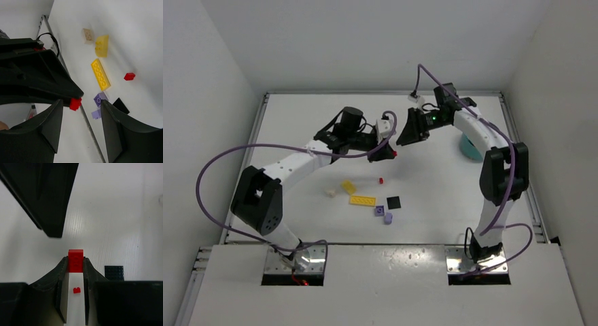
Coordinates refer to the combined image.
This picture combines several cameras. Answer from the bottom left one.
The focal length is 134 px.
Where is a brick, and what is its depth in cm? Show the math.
Position in the image: (75, 256)
Edge pixels: (75, 249), (75, 272)
Apparent span = 272 - 249 = 23 px
Real span: about 2.5 cm
Depth = focal length * real span / apparent span = 134 * 2.5 / 23 = 14.6 cm
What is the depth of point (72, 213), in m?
0.364
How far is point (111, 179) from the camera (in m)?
0.403
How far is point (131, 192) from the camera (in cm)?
39.6
